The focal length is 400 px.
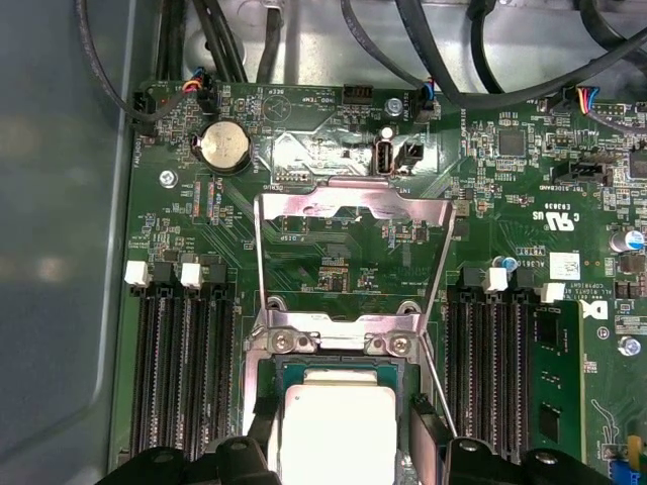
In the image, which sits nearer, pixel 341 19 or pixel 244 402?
pixel 244 402

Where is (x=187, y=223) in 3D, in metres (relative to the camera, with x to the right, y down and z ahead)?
(-0.056, -0.010, 0.167)

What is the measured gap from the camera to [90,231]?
5.74 inches

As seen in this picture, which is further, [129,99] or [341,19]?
[341,19]

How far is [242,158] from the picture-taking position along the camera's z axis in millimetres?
163

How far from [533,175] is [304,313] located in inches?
4.51

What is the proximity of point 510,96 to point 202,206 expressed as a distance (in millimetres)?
136

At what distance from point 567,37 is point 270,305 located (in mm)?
191

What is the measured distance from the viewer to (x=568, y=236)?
6.70 inches

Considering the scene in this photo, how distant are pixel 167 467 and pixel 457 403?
0.371 feet

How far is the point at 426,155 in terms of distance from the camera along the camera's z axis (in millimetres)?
172

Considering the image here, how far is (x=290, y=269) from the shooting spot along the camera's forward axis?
0.544 ft

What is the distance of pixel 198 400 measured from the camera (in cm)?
15.8

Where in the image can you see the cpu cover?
(302, 199)

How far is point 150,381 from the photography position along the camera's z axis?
0.157m

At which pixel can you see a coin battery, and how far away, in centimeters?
(221, 146), 16.4 centimeters

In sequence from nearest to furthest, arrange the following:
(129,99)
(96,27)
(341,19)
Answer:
1. (96,27)
2. (129,99)
3. (341,19)

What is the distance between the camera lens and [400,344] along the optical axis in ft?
0.520

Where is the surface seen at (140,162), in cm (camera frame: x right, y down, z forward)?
(-7.7, -3.6, 16.9)
